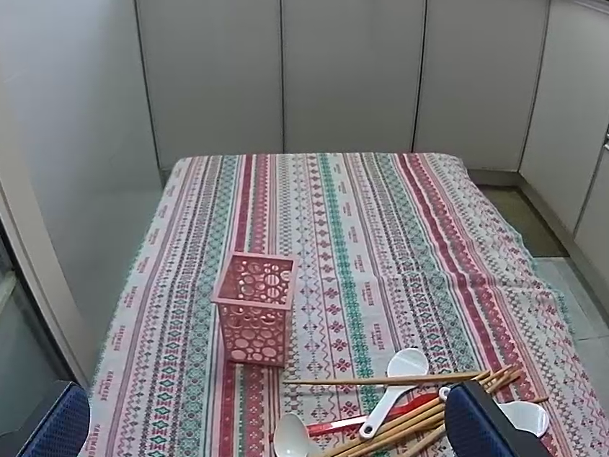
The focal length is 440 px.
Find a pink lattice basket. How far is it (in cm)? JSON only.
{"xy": [249, 305], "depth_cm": 42.5}
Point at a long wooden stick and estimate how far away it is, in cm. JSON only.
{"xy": [421, 445], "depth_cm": 39.1}
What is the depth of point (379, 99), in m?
1.22
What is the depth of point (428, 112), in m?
1.24
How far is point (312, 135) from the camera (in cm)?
130.5
